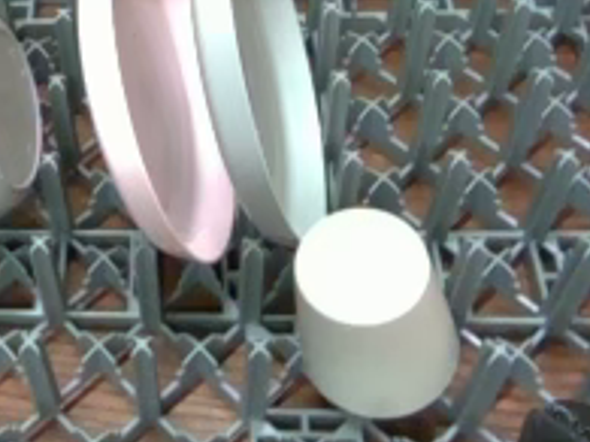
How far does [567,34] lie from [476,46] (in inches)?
2.34

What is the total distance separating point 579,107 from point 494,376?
224 mm

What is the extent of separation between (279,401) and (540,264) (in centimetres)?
16.3

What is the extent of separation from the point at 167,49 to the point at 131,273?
0.13 metres

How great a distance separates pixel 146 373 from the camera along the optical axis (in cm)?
49.4

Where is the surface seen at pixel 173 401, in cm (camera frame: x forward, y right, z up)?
(51.9, -6.3, -9.2)

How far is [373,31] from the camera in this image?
67.2 centimetres

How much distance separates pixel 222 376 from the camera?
52.5 centimetres

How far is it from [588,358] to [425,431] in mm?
102

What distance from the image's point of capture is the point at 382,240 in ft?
1.49

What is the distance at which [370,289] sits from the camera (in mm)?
446

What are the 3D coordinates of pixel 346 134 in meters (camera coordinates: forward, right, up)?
(0.606, 0.028, 0.052)

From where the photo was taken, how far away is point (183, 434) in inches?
19.82

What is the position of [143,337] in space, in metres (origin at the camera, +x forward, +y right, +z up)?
(0.536, -0.082, -0.063)

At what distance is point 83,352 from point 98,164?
0.407 feet

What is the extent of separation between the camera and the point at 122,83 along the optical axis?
420 millimetres

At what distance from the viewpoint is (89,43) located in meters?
0.42

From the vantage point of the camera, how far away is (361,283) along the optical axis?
44.6 centimetres
